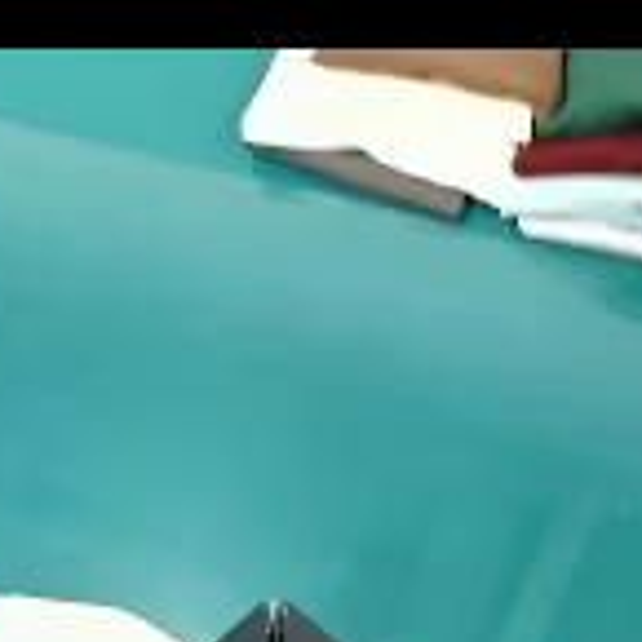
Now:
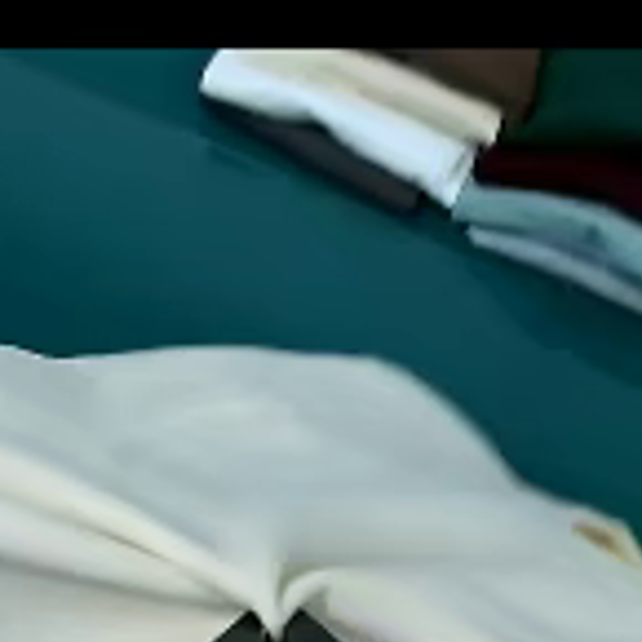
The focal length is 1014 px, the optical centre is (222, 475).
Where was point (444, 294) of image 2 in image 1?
[504, 289]
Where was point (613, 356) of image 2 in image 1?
out of view
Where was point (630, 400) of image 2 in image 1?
out of view
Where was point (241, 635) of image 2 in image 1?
on the gripper
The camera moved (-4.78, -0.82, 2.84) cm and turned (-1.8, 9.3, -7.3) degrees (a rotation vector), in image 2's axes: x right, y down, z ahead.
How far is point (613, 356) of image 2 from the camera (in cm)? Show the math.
Same point in image 1: out of view, so can't triangulate
Estimated depth ≈ 58.1 cm
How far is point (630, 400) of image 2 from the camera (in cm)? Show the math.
Same point in image 1: out of view, so can't triangulate
Estimated depth ≈ 57.4 cm
